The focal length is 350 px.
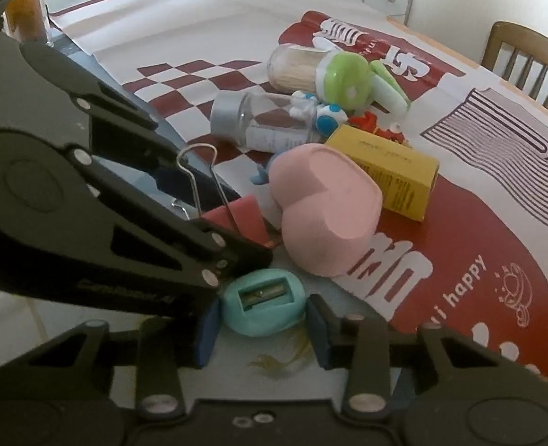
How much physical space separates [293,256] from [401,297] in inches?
2.41

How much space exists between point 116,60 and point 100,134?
0.277 meters

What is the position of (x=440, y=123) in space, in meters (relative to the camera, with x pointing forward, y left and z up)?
(0.301, -0.159, 0.095)

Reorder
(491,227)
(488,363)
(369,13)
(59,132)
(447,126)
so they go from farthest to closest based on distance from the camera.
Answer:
1. (369,13)
2. (447,126)
3. (491,227)
4. (59,132)
5. (488,363)

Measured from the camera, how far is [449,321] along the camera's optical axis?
0.167 meters

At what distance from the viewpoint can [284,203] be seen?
0.617ft

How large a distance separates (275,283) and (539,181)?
0.282 meters

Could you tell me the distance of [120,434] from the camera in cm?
4.6

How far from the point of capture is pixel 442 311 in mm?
170

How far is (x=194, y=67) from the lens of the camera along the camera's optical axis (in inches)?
13.09

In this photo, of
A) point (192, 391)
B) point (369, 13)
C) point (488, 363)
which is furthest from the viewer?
point (369, 13)

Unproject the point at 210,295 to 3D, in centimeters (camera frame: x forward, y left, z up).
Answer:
(11.5, 2.1, -2.4)

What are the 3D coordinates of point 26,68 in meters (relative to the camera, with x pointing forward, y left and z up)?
(0.100, 0.094, 0.059)

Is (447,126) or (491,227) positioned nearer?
(491,227)

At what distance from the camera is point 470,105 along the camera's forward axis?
0.326m

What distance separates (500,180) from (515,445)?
267 mm

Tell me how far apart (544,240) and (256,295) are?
9.12 inches

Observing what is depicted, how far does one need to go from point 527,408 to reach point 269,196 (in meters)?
0.190

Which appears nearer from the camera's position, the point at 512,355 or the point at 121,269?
the point at 121,269

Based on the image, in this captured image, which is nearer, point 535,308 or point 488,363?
point 488,363

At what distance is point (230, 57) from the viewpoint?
1.154ft

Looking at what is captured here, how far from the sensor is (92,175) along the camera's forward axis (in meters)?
0.100

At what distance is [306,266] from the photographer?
18.0 cm
